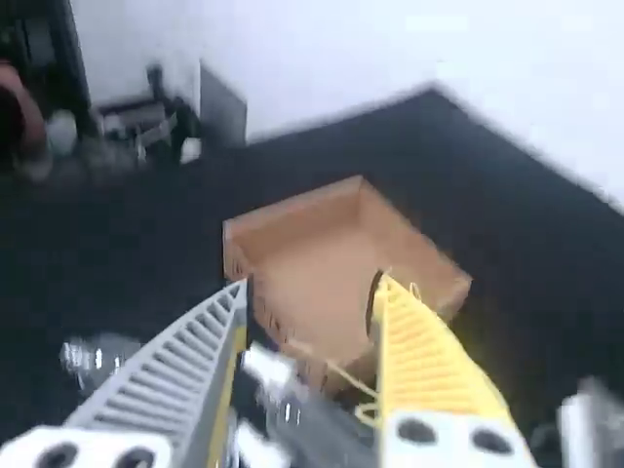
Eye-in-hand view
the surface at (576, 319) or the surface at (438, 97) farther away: The surface at (438, 97).
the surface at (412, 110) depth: 76.6 cm.
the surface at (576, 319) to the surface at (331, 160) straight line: 34.8 cm.
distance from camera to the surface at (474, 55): 69.3 cm.
